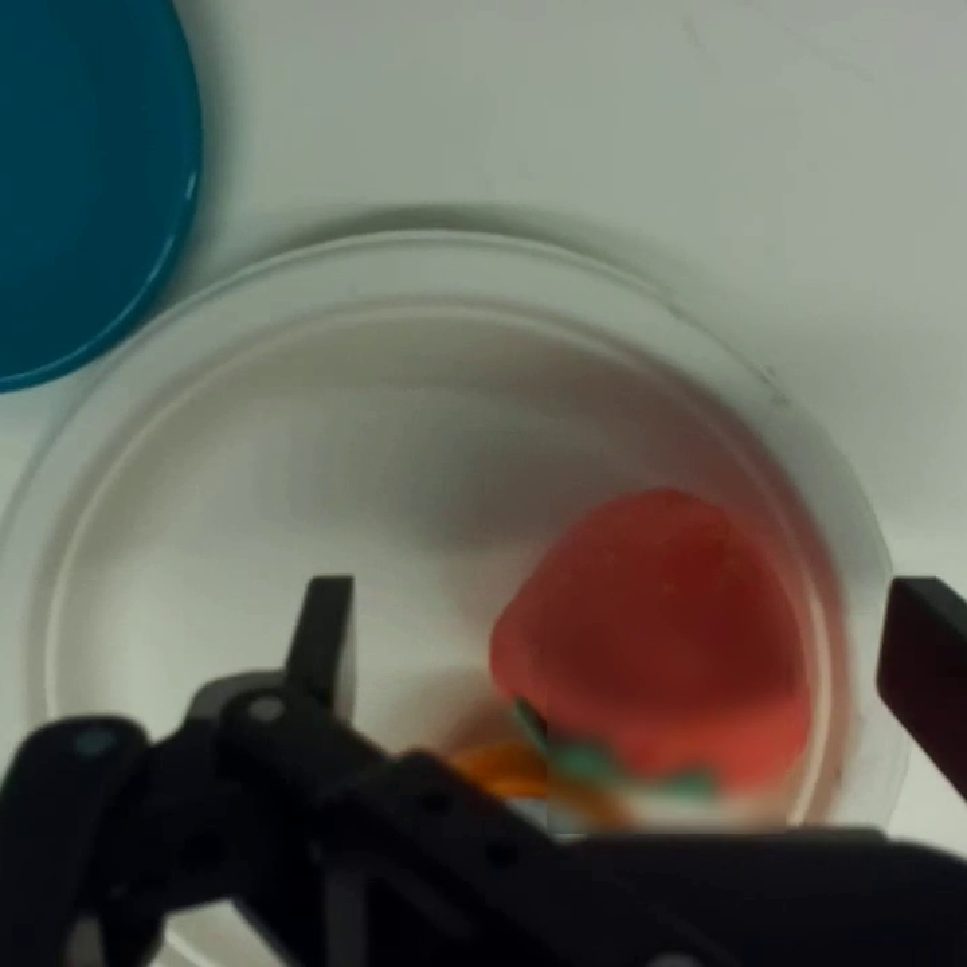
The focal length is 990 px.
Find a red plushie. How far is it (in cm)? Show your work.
Position in the image: (654, 617)
Opposite edges: (491, 672), (800, 627)
Span in pixels = sqrt((800 - 491)^2 + (672 - 627)^2) = 312 px
Actual span ≈ 5.6 cm
Distance from the camera = focal length * actual span / span in pixels = 990 * 5.6 / 312 = 17.8 cm
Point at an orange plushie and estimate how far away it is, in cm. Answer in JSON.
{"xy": [508, 767], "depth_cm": 19.6}
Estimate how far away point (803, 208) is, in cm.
18.7
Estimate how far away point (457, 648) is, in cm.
20.8
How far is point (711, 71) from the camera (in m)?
0.182
